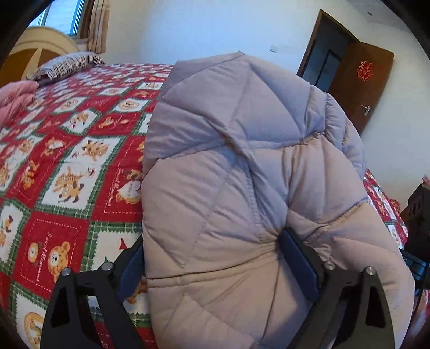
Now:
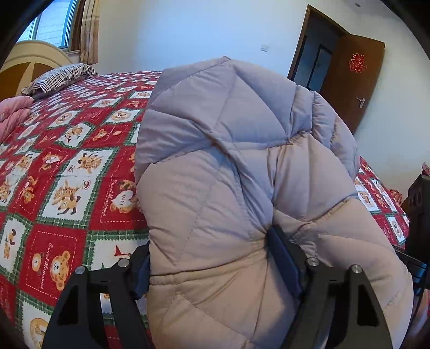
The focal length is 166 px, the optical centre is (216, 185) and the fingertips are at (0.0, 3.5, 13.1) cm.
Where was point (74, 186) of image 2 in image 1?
[77, 173]
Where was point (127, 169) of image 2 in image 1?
[135, 159]
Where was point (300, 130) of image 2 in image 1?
[314, 131]
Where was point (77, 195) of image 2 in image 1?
[80, 183]
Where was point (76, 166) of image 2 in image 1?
[80, 153]
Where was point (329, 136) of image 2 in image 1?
[340, 138]
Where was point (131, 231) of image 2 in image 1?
[138, 224]
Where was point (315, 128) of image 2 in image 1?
[328, 130]
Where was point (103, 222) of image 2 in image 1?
[107, 212]
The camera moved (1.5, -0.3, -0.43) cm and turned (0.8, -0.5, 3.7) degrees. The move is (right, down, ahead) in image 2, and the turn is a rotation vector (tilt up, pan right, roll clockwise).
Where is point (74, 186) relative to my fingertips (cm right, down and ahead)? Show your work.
In image 1: (77, 173)
Lens distortion: too large to triangulate
Depth ≈ 16.1 cm
Right of the camera ≈ -19.1 cm
Down from the camera ≈ 0.1 cm
Offset = (right, down, depth) - fingertips = (-19.1, 0.1, 16.1) - (0.0, 3.5, 13.1) = (-19.1, -3.4, 3.0) cm
Would closing now pinch that exact spot? no
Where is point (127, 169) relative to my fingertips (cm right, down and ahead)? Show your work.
In image 1: (135, 159)
Lens distortion: too large to triangulate
Depth ≈ 20.6 cm
Right of the camera ≈ -12.3 cm
Down from the camera ≈ -2.2 cm
Offset = (right, down, depth) - fingertips = (-12.3, -2.2, 20.6) - (0.0, 3.5, 13.1) = (-12.3, -5.7, 7.5) cm
Would closing now pinch that exact spot? no
